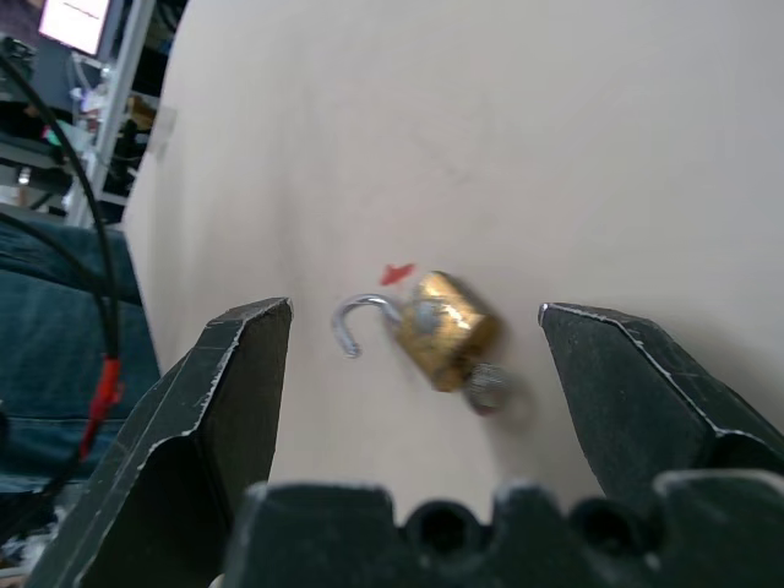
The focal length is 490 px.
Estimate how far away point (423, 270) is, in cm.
13.8
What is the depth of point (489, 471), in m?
0.11
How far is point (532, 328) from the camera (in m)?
0.11
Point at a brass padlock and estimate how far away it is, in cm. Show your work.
Position in the image: (445, 330)
Edges: (413, 358), (448, 274)
Span in pixels = sqrt((448 - 413)**2 + (358 - 274)**2) = 91 px
Real span ~ 2.3 cm
Distance from the camera = focal length * real span / span in pixels = 490 * 2.3 / 91 = 12.4 cm
